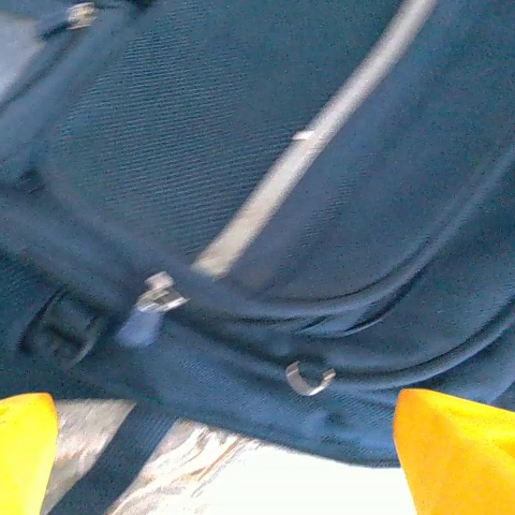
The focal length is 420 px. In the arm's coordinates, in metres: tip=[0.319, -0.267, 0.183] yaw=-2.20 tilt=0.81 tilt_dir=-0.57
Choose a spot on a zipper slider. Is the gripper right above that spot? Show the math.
Zipper slider: pixel (76, 16)
Where the gripper would land: (237, 417)
Gap right in the image ~ -0.081 m
Gap up in the image ~ 0.202 m
Image right, in the arm's axes = (cos(yaw), sin(yaw)) = (cos(-2.20), sin(-2.20)) = (-0.589, -0.808)
Image up, in the arm's axes = (-sin(yaw), cos(yaw)) = (0.808, -0.589)
Move = gap right * image right + gap up * image up = -0.081 * (-0.589, -0.808) + 0.202 * (0.808, -0.589) = (0.211, -0.054) m
Target = tip + move = (0.319, -0.267) + (0.211, -0.054) = (0.530, -0.321) m
Length of the move = sqrt(0.211**2 + (-0.054)**2) = 0.218 m
Lined up (within 0.02 m)? 0.218 >= 0.02, so no
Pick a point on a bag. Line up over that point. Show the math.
Bag: pixel (258, 217)
Where the gripper would land: (237, 417)
Gap right in the image ~ 0.011 m
Gap up in the image ~ 0.065 m
Image right, in the arm's axes = (cos(yaw), sin(yaw)) = (cos(-2.20), sin(-2.20)) = (-0.589, -0.808)
Image up, in the arm's axes = (-sin(yaw), cos(yaw)) = (0.808, -0.589)
Move = gap right * image right + gap up * image up = 0.011 * (-0.589, -0.808) + 0.065 * (0.808, -0.589) = (0.046, -0.047) m
Target = tip + move = (0.319, -0.267) + (0.046, -0.047) = (0.365, -0.314) m
Length of the move = sqrt(0.046**2 + (-0.047)**2) = 0.066 m
Lined up before the move (within 0.02 m)? 0.066 >= 0.02, so no
